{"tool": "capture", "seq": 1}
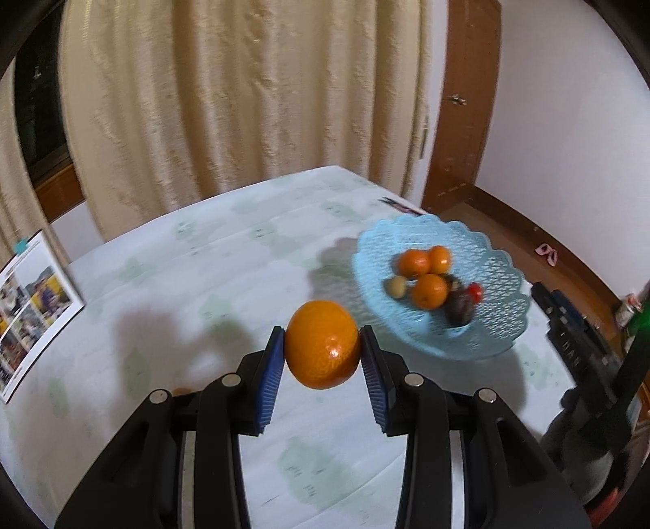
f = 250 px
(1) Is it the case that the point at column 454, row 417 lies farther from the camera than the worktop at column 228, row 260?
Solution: no
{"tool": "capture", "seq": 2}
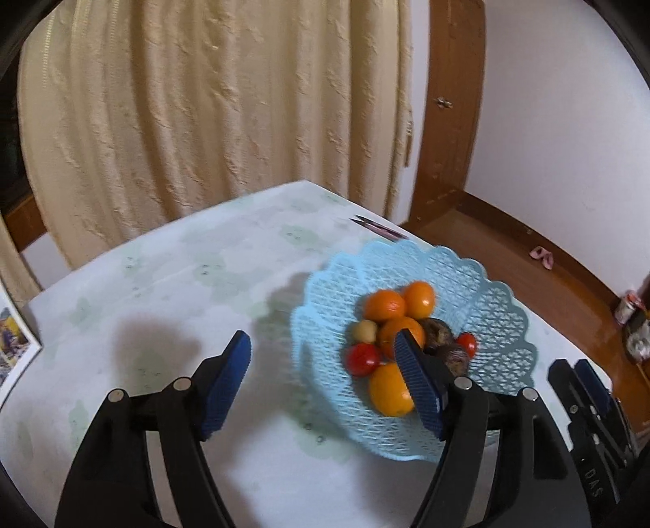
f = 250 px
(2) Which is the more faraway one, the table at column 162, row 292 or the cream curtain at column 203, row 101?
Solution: the cream curtain
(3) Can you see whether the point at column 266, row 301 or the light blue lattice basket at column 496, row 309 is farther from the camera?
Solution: the point at column 266, row 301
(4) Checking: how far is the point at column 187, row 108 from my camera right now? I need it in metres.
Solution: 0.469 m
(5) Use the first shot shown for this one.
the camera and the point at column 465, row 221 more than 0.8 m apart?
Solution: yes
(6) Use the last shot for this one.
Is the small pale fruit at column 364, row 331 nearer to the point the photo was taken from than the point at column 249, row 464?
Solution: no
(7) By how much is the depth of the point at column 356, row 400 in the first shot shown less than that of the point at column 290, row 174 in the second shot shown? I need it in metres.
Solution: 0.555 m
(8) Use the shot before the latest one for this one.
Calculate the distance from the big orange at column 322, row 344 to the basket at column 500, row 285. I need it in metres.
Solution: 0.279 m
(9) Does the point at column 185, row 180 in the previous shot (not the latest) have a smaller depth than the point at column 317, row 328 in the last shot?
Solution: no
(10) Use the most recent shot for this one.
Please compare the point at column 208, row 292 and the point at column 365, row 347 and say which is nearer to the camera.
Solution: the point at column 365, row 347
